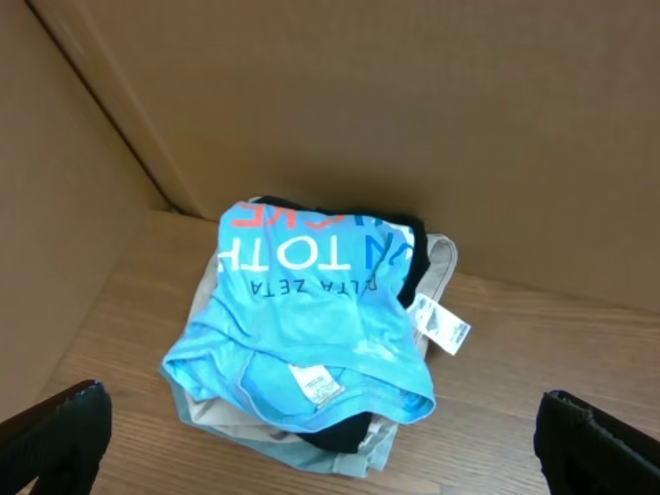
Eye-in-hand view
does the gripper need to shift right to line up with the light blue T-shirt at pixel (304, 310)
nope
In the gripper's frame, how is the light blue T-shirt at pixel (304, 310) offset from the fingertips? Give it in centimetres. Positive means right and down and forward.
-1.9, 15.9, 27.3
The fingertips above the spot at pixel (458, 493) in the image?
yep
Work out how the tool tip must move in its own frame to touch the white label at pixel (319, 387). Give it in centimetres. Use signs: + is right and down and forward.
-0.5, 19.6, 21.4
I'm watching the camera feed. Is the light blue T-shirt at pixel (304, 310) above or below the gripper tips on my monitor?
above
